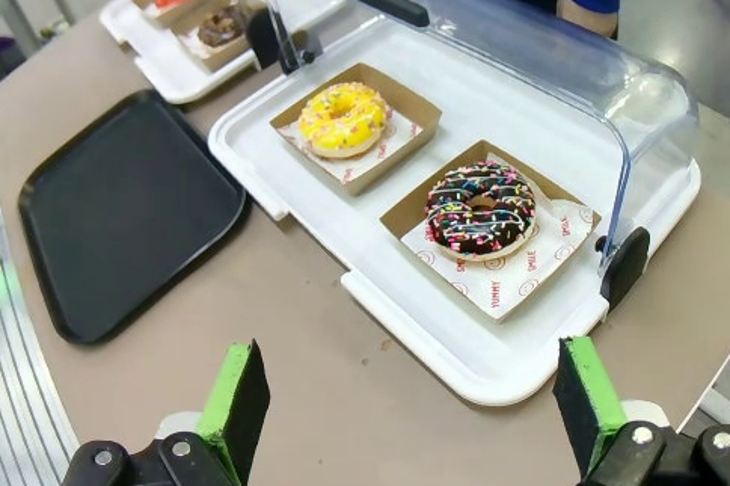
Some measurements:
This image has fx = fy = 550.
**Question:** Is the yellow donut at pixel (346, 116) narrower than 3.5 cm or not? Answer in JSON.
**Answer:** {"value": false}

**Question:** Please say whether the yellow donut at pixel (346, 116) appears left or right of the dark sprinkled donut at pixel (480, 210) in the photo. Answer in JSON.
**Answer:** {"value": "left"}

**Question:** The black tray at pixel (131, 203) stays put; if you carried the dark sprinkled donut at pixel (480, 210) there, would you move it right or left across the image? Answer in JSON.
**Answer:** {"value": "left"}

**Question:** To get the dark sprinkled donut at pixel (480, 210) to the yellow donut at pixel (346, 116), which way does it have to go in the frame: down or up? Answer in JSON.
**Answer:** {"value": "up"}

